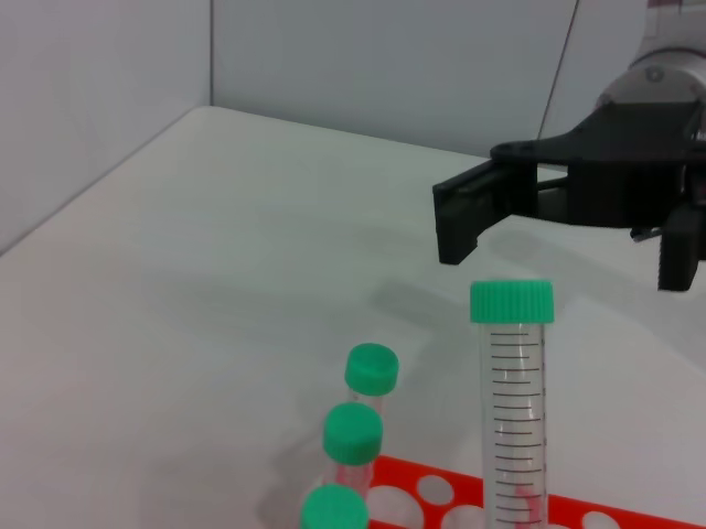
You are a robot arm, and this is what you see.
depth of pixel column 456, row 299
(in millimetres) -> 523 mm
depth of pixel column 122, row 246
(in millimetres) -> 528 mm
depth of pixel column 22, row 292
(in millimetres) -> 465 mm
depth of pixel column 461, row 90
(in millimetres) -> 755 mm
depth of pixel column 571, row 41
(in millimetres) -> 708 mm
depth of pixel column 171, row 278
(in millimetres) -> 501 mm
